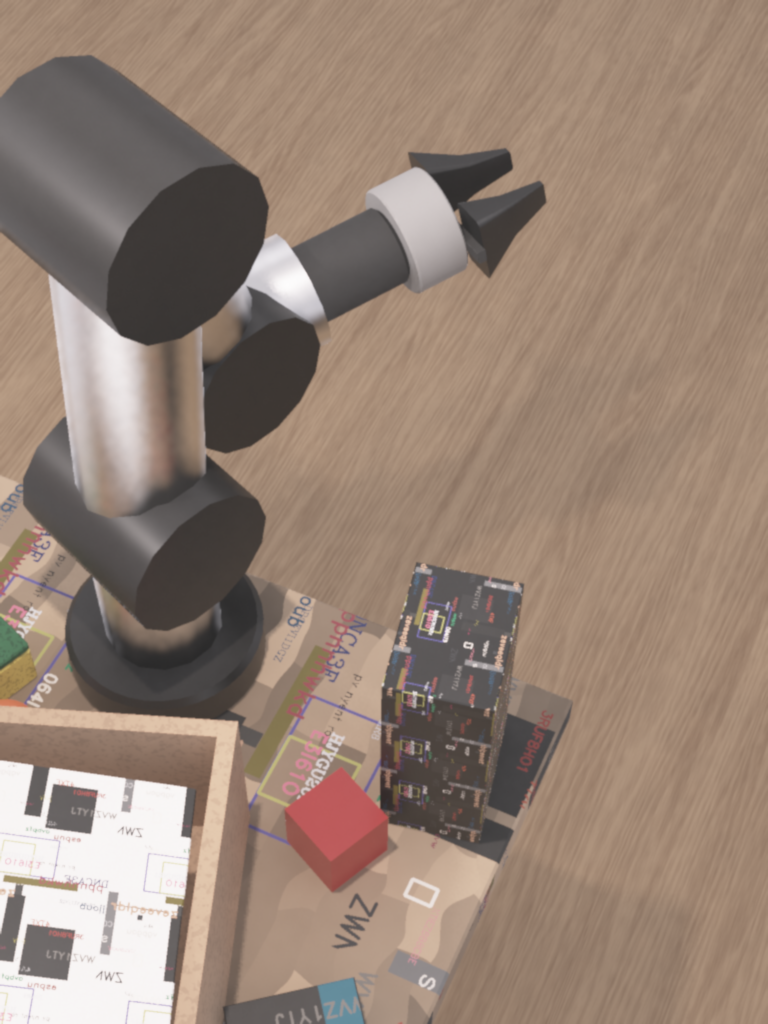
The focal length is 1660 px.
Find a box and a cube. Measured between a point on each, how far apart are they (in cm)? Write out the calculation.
Box: pixel (447, 700), depth ~ 90.1 cm
Cube: pixel (336, 829), depth ~ 98.6 cm
Gap across the image ~ 10.7 cm
Depth gap = 98.6 - 90.1 = 8.5 cm
Distance = sqrt(gap across the image**2 + depth gap**2) = sqrt(10.7**2 + 8.5**2) = 13.7 cm
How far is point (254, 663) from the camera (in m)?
1.08
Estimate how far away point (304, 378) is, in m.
1.04
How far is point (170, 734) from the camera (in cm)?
93.9
